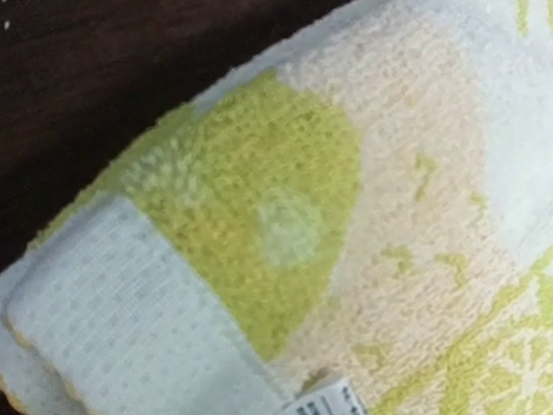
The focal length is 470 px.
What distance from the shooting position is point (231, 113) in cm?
6.9

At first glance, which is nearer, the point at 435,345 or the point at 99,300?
the point at 99,300

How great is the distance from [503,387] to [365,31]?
3.31 inches

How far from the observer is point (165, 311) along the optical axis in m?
0.07

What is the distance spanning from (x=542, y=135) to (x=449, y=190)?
0.110ft

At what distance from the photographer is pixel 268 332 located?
7.3 centimetres

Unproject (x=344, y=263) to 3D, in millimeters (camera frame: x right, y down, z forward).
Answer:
(11, 9, 79)

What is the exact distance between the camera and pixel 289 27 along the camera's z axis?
0.291 feet

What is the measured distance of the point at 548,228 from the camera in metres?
0.10

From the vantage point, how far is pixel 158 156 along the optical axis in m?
0.07

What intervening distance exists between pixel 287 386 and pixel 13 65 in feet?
0.24

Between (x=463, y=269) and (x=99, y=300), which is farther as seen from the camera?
(x=463, y=269)

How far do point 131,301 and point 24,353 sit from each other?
0.068 ft

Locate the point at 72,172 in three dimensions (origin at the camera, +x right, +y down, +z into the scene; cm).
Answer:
(-3.5, -0.6, 7.6)

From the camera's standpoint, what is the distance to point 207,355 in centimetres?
6.9

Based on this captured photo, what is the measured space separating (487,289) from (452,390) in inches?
0.93

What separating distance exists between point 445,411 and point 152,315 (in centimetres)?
6.7

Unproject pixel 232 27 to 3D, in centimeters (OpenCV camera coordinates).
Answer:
(-0.9, -3.4, 8.5)

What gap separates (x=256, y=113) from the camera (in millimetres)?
70

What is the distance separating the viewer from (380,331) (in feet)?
0.28
